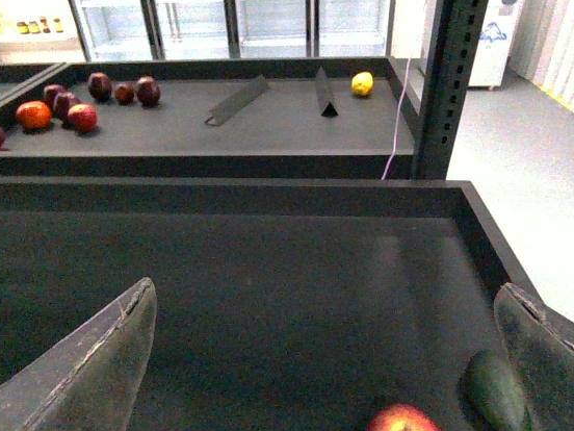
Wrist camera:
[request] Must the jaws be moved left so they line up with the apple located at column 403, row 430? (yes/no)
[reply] no
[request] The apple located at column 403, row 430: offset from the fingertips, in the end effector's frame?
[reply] right by 10.3 cm, down by 33.0 cm, forward by 16.6 cm
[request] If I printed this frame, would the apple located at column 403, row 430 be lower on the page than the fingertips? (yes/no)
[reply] yes
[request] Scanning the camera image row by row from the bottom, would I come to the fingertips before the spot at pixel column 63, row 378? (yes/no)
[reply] no
